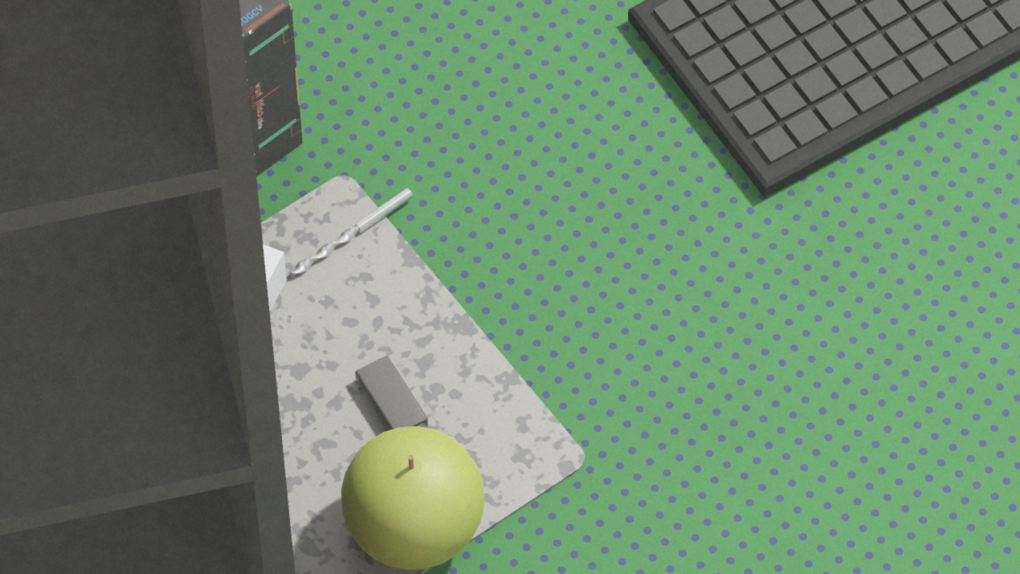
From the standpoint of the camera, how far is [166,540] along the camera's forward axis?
2214 millimetres

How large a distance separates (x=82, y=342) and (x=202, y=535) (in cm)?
25.1

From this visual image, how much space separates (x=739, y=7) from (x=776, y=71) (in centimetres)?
4.4

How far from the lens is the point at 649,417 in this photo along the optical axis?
226.7cm

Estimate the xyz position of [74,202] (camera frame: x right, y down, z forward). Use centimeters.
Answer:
(-16.8, -3.2, 174.0)

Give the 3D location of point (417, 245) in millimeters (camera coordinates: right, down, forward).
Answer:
(-47, -21, 2317)

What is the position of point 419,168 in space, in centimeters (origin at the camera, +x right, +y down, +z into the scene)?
(-4.7, -6.1, 234.0)

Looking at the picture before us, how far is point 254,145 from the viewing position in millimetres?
2312

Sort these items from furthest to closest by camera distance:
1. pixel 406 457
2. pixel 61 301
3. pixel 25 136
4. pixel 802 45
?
pixel 802 45 → pixel 406 457 → pixel 61 301 → pixel 25 136

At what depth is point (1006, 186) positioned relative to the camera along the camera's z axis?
91.89 inches

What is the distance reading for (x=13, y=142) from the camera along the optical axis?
174.9 cm

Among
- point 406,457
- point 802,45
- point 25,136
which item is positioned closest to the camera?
point 25,136

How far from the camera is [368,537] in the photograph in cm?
218.4

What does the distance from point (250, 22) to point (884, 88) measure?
1.133 feet

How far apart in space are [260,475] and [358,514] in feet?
0.73

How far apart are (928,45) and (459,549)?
0.39 metres

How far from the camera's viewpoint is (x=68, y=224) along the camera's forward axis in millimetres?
2018

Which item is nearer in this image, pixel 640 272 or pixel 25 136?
pixel 25 136

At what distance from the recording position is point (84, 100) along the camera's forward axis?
175.9cm

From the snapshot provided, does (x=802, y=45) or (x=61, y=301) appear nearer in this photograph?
(x=61, y=301)

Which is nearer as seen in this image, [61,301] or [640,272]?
[61,301]

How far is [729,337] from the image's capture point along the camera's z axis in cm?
229.0

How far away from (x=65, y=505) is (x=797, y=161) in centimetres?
53.2
